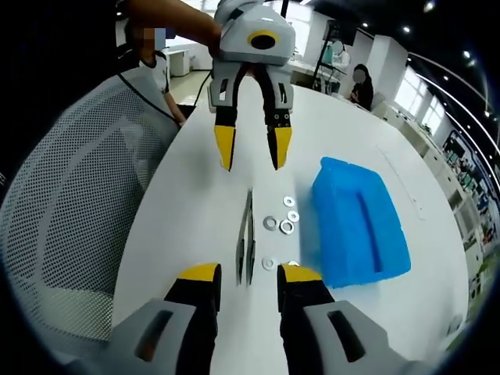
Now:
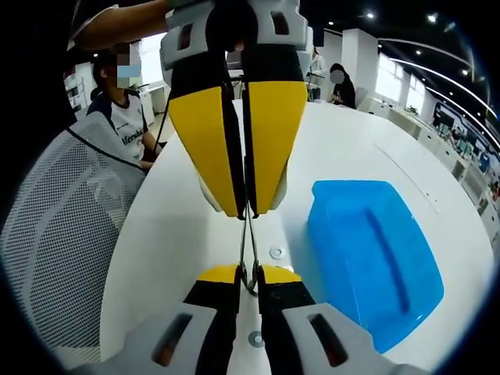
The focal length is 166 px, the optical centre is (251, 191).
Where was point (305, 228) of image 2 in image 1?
[310, 190]
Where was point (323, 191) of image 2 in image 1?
[329, 165]
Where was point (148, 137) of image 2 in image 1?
[169, 97]
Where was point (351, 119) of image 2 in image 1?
[362, 119]
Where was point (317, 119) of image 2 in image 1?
[332, 112]
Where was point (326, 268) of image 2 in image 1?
[324, 218]
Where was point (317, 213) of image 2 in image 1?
[322, 179]
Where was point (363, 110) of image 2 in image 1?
[377, 114]
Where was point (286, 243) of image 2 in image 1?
[295, 197]
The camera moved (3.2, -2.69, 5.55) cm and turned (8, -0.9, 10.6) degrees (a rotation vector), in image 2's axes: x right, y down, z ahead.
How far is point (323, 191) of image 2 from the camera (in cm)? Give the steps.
Match in image 1: (329, 165)
Lens distortion: too large to triangulate
Estimated depth ≈ 15.6 cm
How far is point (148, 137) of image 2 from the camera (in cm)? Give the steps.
Match in image 1: (169, 97)
Lens distortion: too large to triangulate
Estimated depth ≈ 73.3 cm
